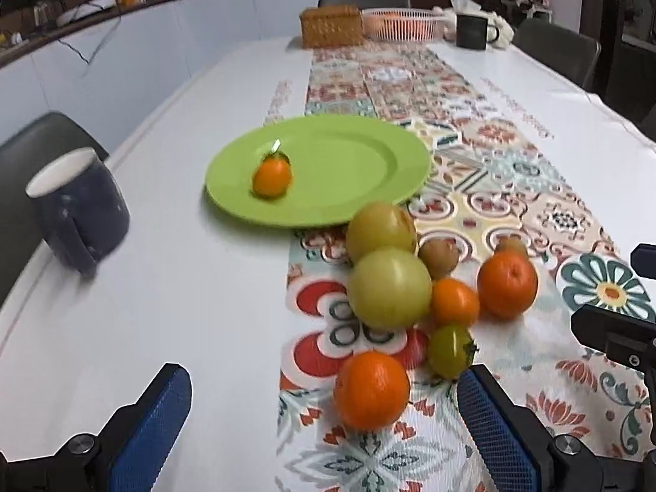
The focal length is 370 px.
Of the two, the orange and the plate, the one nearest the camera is the orange.
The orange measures 4 centimetres across.
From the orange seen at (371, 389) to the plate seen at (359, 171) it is 25 centimetres.
